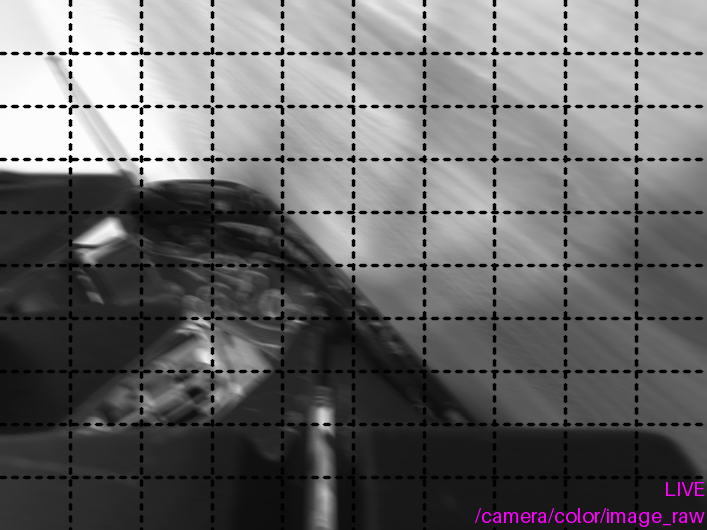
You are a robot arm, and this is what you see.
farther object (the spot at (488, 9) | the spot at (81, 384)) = The spot at (81, 384)
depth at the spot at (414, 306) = 10.9 cm
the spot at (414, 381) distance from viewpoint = 12.0 cm
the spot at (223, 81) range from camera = 13.5 cm
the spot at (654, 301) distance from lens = 5.6 cm
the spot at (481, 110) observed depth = 6.3 cm
